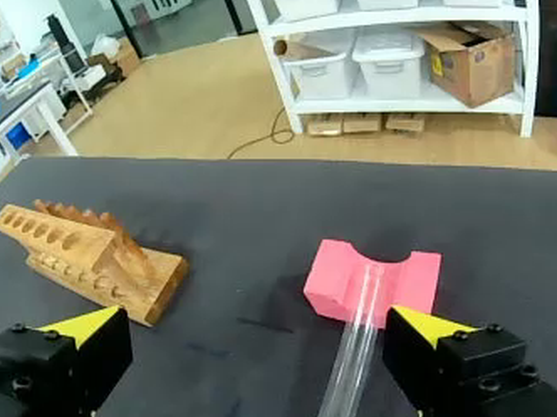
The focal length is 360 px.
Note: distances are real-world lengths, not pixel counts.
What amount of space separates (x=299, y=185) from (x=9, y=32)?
15.840 feet

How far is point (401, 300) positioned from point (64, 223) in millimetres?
267

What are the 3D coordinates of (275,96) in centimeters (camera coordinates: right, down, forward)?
(-1.4, -71.0, 217.1)

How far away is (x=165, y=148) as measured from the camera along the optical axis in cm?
213.4

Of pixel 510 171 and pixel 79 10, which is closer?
pixel 510 171

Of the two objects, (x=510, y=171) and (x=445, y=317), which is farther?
(x=510, y=171)

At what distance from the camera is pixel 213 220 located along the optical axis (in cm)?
34.6

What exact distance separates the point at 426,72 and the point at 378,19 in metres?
0.409

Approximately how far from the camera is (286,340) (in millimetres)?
238

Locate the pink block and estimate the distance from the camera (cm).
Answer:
[334, 275], 22.0 cm

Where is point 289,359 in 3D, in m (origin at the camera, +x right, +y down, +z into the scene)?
(0.008, 0.104, 0.228)

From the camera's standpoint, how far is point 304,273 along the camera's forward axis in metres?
0.275

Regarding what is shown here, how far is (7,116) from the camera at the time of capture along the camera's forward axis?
1304mm

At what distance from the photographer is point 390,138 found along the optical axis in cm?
155.7

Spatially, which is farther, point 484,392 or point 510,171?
point 510,171

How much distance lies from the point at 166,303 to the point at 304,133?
5.253 feet

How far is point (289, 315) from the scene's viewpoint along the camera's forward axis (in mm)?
252

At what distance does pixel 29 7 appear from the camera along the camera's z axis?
126.20 inches
